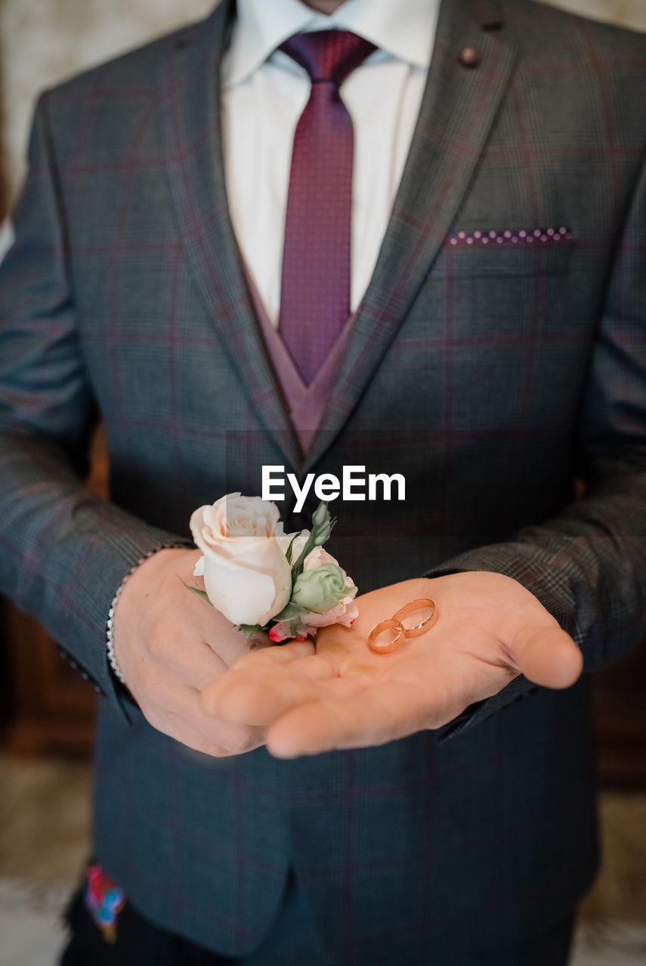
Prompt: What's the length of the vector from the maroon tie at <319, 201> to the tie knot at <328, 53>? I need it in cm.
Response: 10.8 cm.

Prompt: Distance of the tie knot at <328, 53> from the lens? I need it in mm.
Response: 810 mm.

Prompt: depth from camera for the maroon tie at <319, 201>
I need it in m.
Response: 0.799 m.

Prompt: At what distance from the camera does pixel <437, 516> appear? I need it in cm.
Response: 81.1 cm.

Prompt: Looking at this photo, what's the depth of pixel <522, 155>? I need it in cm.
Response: 79.7 cm.

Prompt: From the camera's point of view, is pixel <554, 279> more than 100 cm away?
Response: No.

